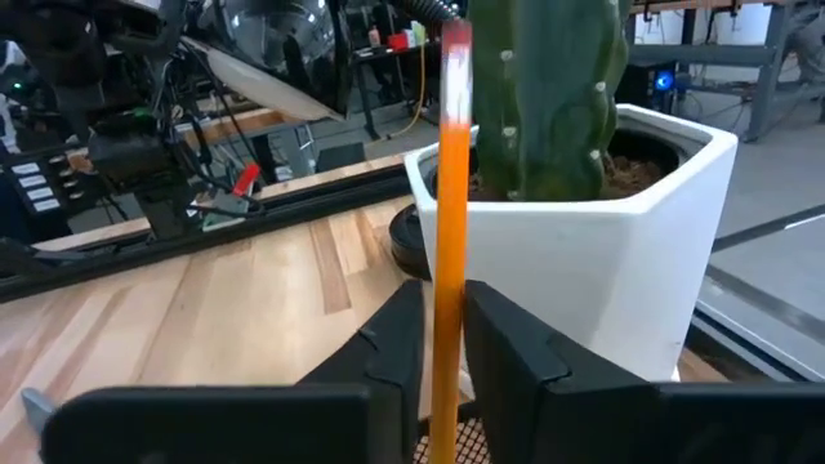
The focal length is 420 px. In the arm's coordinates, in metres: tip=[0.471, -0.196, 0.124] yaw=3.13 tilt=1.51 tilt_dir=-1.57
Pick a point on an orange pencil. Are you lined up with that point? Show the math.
Orange pencil: pixel (450, 193)
Spot straight below the gripper: (450, 299)
Error right in the picture ≈ 0.004 m
Error up in the picture ≈ 0.000 m
Picture right, in the arm's axes = (cos(yaw), sin(yaw)) = (cos(3.13), sin(3.13)) = (-1.000, 0.012)
Picture up, in the arm's axes = (-sin(yaw), cos(yaw)) = (-0.012, -1.000)
Move = error right * picture right + error up * picture up = 0.004 * (-1.000, 0.012) + 0.000 * (-0.012, -1.000) = (-0.004, 0.000) m
Target = tip + move = (0.471, -0.196) + (-0.004, 0.000) = (0.467, -0.196) m
Length of the move = sqrt((-0.004)^2 + 0.000^2) = 0.004 m
Lined up (within 0.02 m)? 0.004 < 0.02, so yes
